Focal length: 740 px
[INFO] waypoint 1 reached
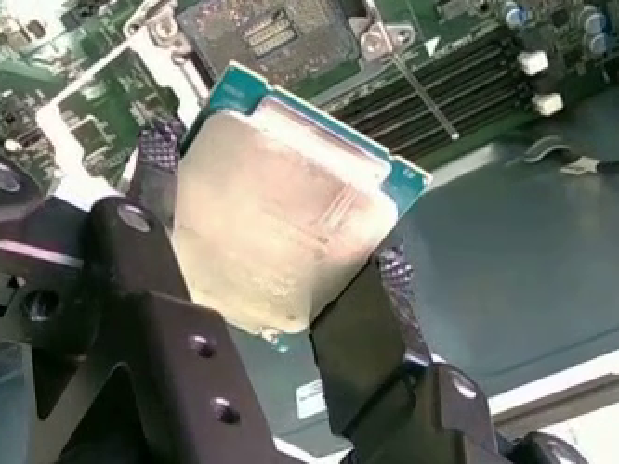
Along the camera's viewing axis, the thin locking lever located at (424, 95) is 32.5 cm out.
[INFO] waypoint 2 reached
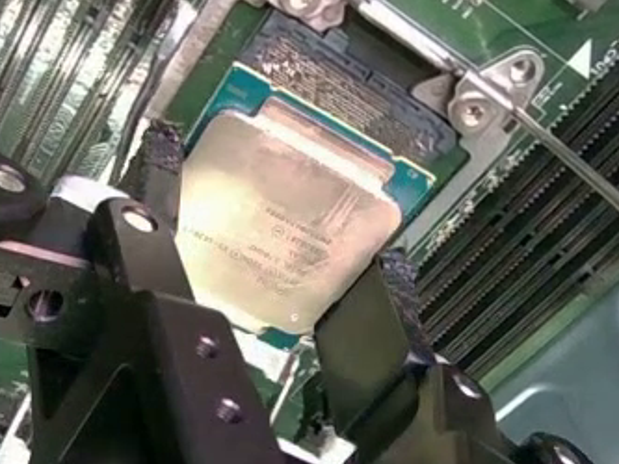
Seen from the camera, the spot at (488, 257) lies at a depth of 19.4 cm.
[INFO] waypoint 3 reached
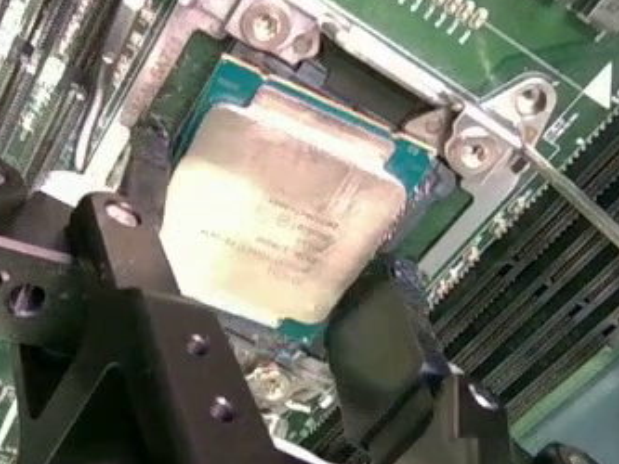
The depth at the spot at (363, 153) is 14.3 cm.
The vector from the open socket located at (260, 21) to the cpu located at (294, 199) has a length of 3.4 cm.
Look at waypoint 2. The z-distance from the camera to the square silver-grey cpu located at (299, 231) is 14.6 cm.
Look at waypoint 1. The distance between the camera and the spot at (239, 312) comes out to 15.5 cm.
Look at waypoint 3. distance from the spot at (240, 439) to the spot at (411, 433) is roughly 4.9 cm
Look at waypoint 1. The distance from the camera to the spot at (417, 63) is 32.0 cm.
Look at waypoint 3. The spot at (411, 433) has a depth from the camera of 11.6 cm.
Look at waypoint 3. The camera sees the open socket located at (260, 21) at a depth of 12.9 cm.
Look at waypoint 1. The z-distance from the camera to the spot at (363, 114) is 32.6 cm.
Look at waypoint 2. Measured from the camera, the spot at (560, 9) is 16.6 cm away.
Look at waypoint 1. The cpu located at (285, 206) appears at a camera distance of 14.2 cm.
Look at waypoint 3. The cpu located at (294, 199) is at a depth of 14.5 cm.
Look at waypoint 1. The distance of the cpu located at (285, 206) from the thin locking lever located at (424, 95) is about 19.7 cm.
